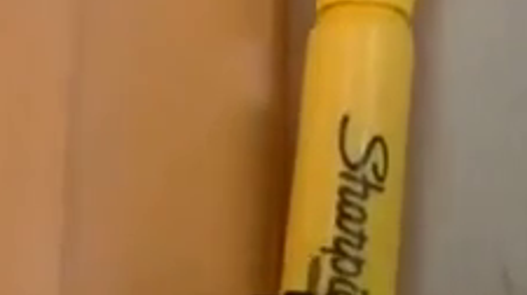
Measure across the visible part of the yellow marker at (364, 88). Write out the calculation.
True span: about 1.6 cm
Edges: (305, 83), (408, 93)
Apparent span = sqrt((408 - 305)^2 + (93 - 83)^2) = 103 px
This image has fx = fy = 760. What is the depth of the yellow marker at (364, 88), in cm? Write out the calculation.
Depth = focal length * true span / apparent span = 760 * 1.6 / 103 = 11.8 cm
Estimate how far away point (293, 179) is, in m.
0.123
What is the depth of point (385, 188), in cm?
11.8
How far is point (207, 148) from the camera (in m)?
0.141
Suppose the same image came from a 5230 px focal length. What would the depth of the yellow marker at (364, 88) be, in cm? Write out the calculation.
Depth = focal length * true span / apparent span = 5230 * 1.6 / 103 = 81.2 cm
